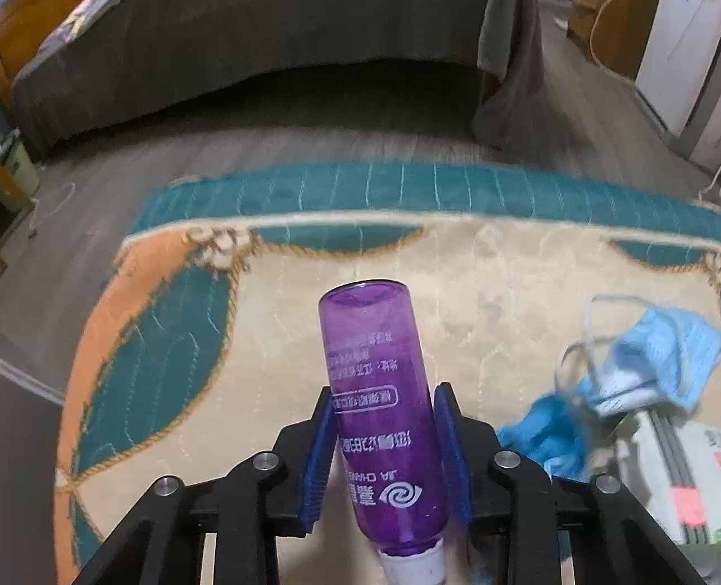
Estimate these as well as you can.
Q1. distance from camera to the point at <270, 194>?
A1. Somewhere near 191 millimeters.

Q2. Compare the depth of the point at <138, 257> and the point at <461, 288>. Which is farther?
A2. That's the point at <138, 257>.

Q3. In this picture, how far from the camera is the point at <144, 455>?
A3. 126 millimeters from the camera.

